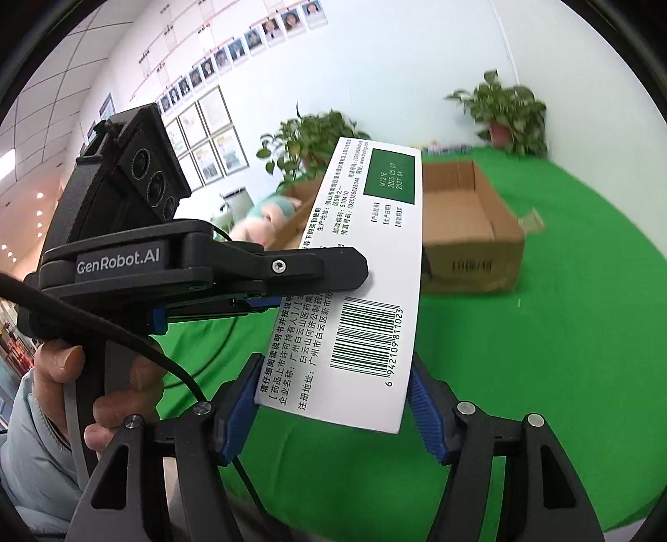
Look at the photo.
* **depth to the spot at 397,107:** 100.6 cm
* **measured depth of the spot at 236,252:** 8.0 cm
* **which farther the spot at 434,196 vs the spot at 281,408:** The spot at 434,196
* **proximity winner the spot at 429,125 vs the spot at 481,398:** The spot at 481,398
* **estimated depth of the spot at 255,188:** 157.6 cm
